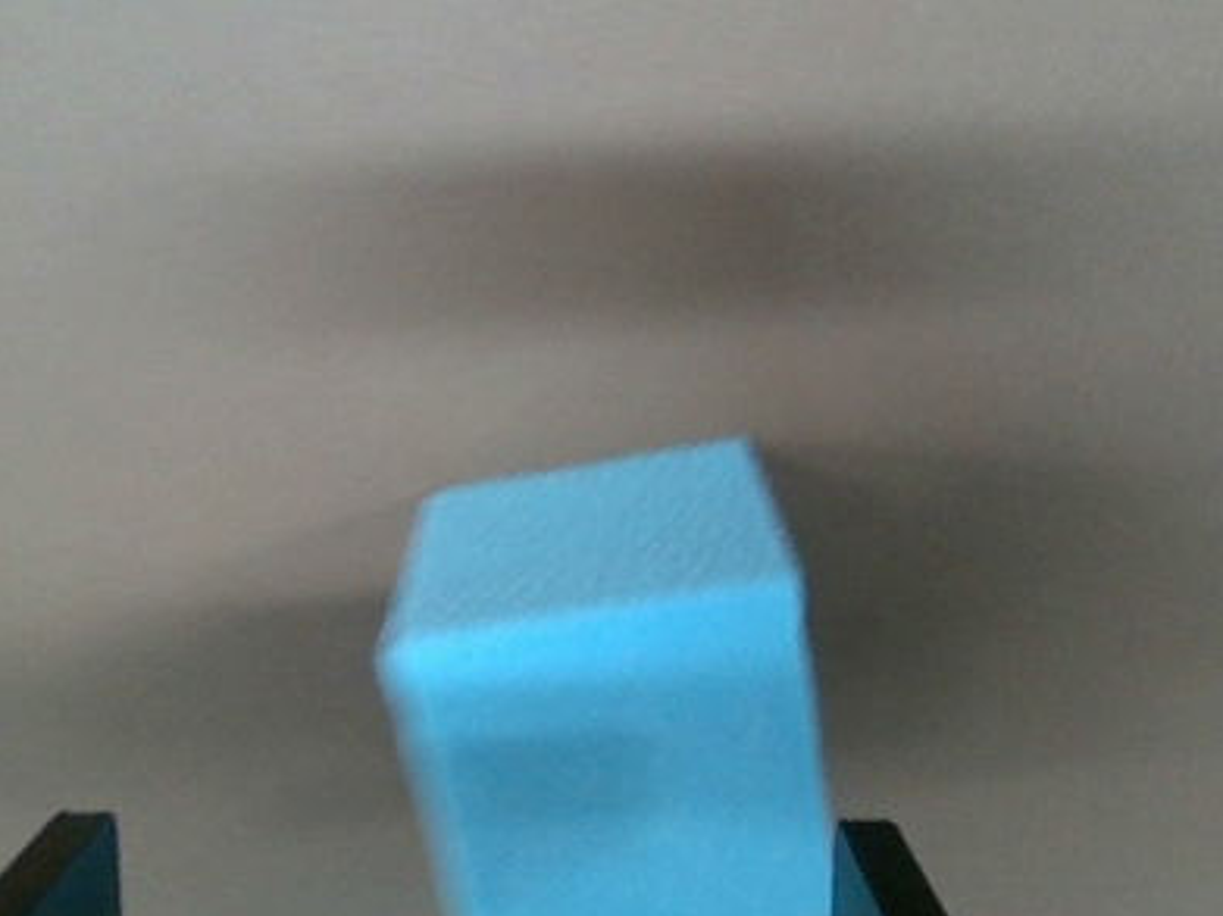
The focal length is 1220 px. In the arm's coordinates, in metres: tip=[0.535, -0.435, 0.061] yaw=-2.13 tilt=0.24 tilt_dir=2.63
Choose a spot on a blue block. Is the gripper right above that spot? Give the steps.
Blue block: pixel (611, 717)
Where the gripper would land: (482, 816)
Gap right in the image ≈ 0.019 m
Gap up in the image ≈ 0.015 m
Image right, in the arm's axes = (cos(yaw), sin(yaw)) = (cos(-2.13), sin(-2.13)) = (-0.531, -0.848)
Image up, in the arm's axes = (-sin(yaw), cos(yaw)) = (0.848, -0.531)
Move = gap right × image right + gap up × image up = 0.019 × (-0.531, -0.848) + 0.015 × (0.848, -0.531) = (0.003, -0.024) m
Target = tip + move = (0.535, -0.435) + (0.003, -0.024) = (0.538, -0.459) m
Distance to move = √(0.003² + (-0.024)²) = 0.024 m
Lined up (within 0.02 m)? 0.024 ≥ 0.02, so no
